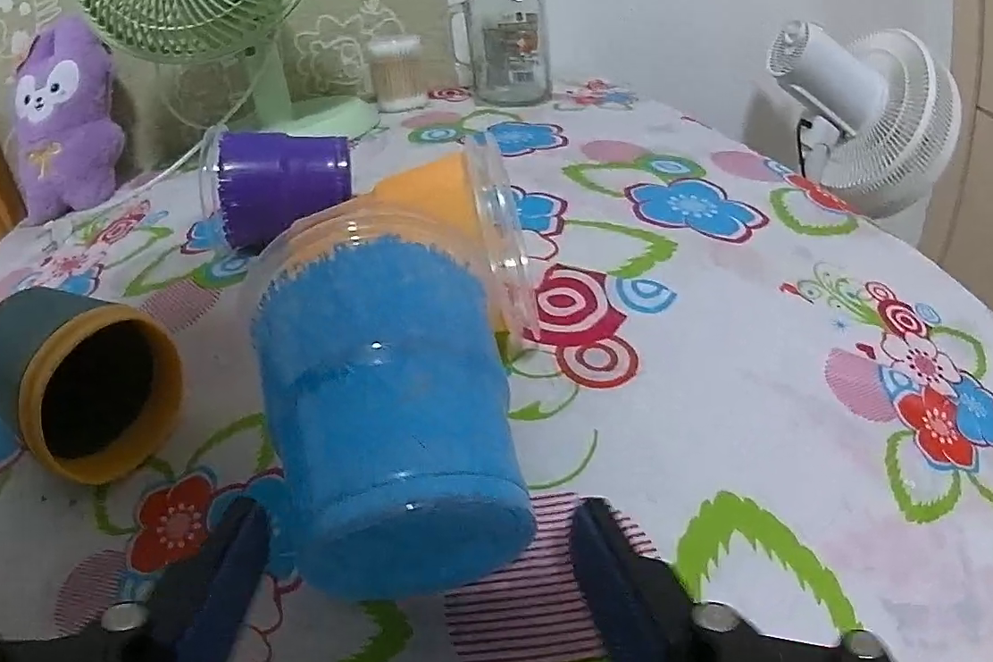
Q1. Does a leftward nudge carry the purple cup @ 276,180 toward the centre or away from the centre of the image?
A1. away from the centre

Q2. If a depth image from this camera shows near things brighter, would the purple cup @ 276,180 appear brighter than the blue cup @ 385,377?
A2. no

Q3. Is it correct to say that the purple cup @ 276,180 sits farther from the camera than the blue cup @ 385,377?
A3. yes

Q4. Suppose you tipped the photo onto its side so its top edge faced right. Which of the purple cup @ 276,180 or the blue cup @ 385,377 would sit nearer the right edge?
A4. the purple cup

